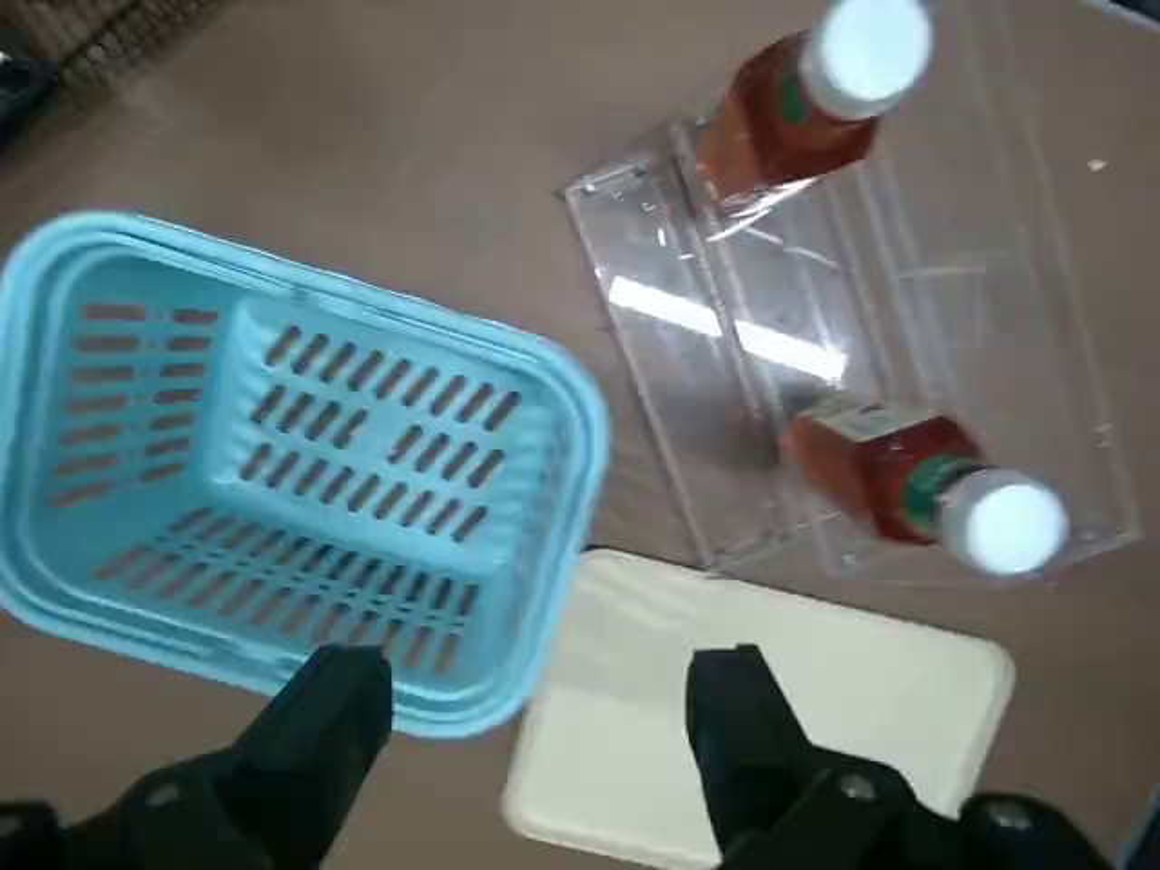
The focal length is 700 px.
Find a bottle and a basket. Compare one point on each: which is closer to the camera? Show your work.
Bottle: pixel (899, 470), depth ≈ 33.5 cm
Basket: pixel (267, 457), depth ≈ 54.8 cm
Comparison: 33.5 < 54.8
Answer: bottle
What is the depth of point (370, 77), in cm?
50.3
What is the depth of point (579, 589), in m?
0.564
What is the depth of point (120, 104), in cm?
50.6
